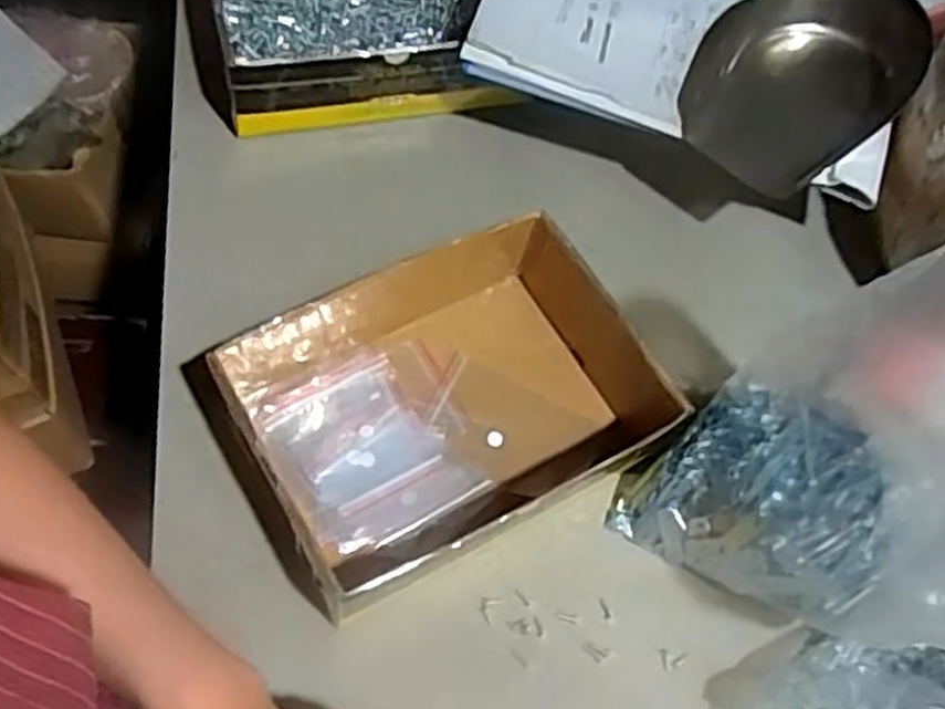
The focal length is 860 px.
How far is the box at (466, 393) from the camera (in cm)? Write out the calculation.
Edge pixels: (248, 502), (615, 304)
True size ≈ 27.4 cm
Size in pixels = √((615 - 248)² + (502 - 304)²) = 417 px
Distance from the camera = focal length · true size / size in pixels = 860 · 27.4 / 417 = 56.5 cm
